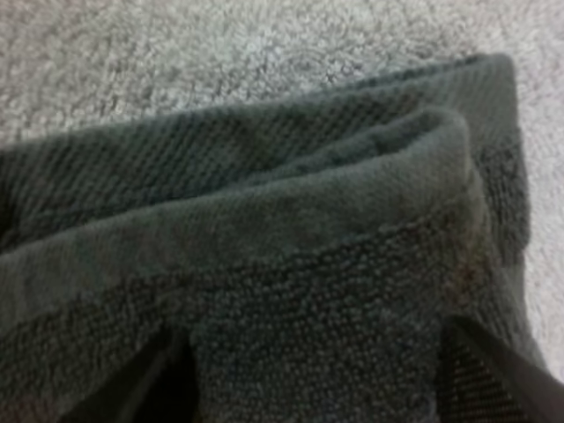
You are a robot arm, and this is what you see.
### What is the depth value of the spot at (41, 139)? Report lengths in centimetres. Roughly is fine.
13 cm

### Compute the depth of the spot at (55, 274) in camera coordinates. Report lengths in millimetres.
114 mm

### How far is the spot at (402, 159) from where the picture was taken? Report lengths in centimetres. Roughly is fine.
11 cm

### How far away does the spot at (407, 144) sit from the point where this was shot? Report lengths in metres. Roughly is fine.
0.12 m

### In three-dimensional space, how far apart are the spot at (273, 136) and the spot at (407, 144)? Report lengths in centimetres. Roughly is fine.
3 cm

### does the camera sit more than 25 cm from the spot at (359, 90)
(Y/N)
N

